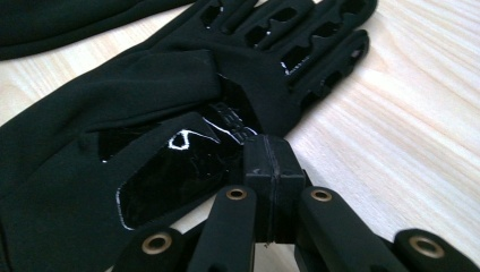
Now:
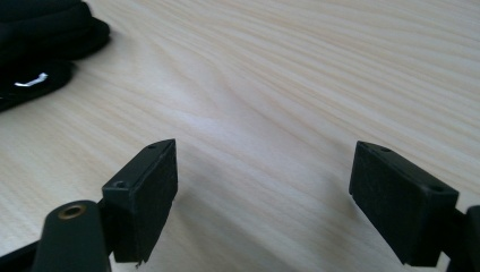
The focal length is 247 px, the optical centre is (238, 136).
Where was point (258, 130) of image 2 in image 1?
[423, 87]
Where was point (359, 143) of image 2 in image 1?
on the gripper
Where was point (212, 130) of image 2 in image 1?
[376, 79]
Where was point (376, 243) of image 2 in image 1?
out of view
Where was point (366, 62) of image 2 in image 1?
out of view
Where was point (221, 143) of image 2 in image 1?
[384, 91]
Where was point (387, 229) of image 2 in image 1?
on the gripper
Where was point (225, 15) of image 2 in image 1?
out of view
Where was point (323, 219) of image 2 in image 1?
out of view
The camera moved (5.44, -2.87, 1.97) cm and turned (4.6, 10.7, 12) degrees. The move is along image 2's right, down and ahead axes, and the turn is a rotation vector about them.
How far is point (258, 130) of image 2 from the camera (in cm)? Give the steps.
In image 1: (423, 87)
Lens distortion: small
Without the rotation = (423, 87) rotated by (-4.6, -10.7, -12) degrees = (347, 83)
Shift in x = 347 − 258 = 89 px
Pixels from centre = 347 − 238 = 109 px
Depth = (focal length × move right − pixels from centre × move ahead) / shift = (247 × 5.44 − 109 × 1.97) / 89 = (1343.68 − 214.73) / 89 = 1128.95 / 89 = 12.7 cm
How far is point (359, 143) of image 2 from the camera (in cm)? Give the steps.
In image 1: it moves with the camera, so can't triangulate
Estimated depth ≈ 8.7 cm
